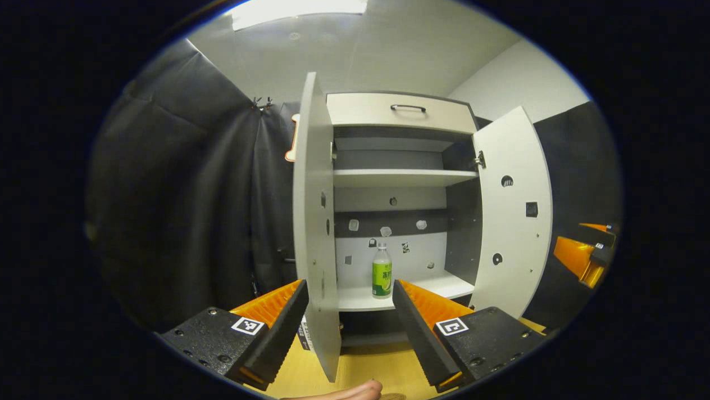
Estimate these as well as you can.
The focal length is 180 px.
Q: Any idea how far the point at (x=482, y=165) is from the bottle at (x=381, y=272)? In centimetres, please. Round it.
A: 48 centimetres
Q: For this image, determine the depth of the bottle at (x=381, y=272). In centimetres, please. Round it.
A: 49 centimetres
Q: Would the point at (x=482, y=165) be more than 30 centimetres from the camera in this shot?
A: yes
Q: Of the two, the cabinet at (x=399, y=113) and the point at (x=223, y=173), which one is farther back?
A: the point at (x=223, y=173)
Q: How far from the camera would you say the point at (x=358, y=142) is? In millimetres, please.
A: 638 millimetres
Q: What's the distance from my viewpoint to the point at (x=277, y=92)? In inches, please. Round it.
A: 71 inches
